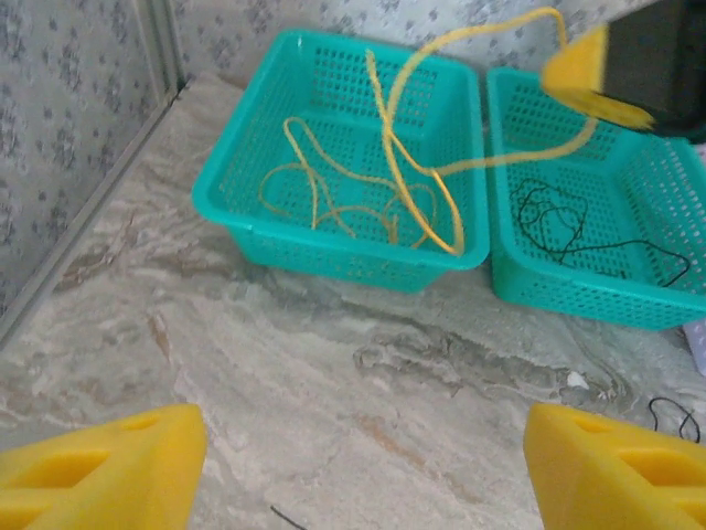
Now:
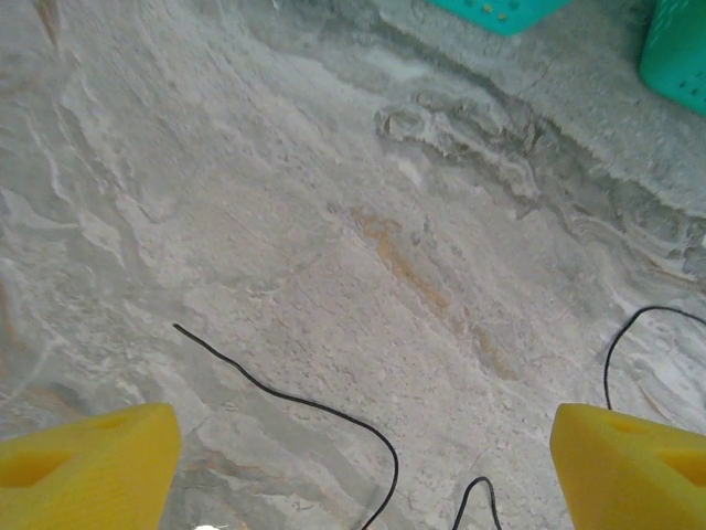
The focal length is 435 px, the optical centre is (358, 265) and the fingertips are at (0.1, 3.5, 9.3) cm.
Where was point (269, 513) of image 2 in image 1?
out of view
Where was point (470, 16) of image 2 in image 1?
[393, 286]
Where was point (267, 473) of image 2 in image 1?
out of view
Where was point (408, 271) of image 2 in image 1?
[395, 445]
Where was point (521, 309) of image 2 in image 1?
[470, 454]
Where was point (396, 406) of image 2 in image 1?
out of view
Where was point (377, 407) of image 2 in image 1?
out of view
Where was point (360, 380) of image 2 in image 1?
[383, 526]
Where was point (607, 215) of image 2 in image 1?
[504, 381]
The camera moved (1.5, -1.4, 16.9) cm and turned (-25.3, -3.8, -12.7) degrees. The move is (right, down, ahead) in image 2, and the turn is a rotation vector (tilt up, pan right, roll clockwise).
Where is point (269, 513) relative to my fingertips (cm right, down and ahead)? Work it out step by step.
Same point in image 1: out of view, so can't triangulate
Depth by eye ≈ 19.9 cm
Right of the camera ≈ -4.1 cm
Down from the camera ≈ 11.5 cm
From the fingertips = (right, down, depth) - fingertips = (-4.1, 11.5, 19.9) - (0.1, 3.5, 9.3) = (-4.2, 8.0, 10.6) cm
Would closing now pinch that exact spot? no
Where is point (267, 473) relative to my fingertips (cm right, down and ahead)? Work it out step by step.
Same point in image 1: out of view, so can't triangulate
Depth by eye ≈ 20.2 cm
Right of the camera = (x - centre x) × depth / focal length = (267 - 358) × 20.2 / 435 = -4.2 cm
Down from the camera = (y - centre y) × depth / focal length = (473 - 265) × 20.2 / 435 = 9.7 cm
From the fingertips = (right, down, depth) - fingertips = (-4.2, 9.7, 20.2) - (0.1, 3.5, 9.3) = (-4.3, 6.2, 10.9) cm
Would closing now pinch that exact spot? no
